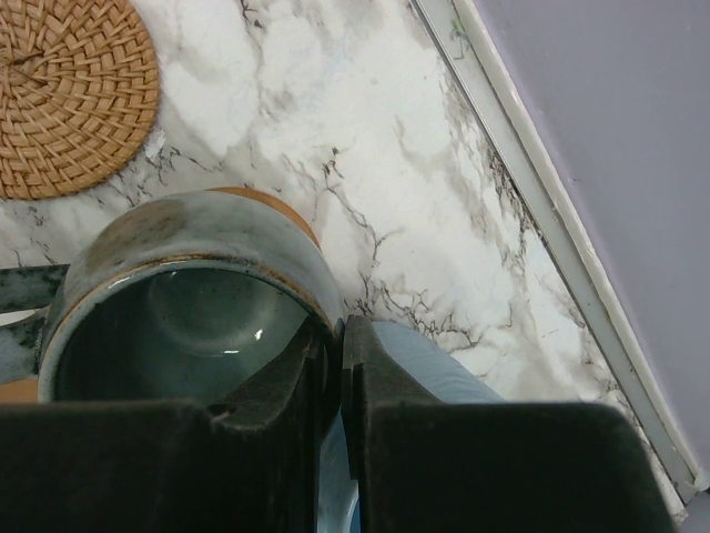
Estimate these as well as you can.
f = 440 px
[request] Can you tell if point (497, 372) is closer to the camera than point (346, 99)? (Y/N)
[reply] N.
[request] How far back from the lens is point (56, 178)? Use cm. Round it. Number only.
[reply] 17
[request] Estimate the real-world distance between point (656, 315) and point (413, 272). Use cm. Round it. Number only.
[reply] 20
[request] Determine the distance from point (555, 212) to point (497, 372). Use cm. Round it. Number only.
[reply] 11
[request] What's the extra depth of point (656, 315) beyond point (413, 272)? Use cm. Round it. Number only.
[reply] 6
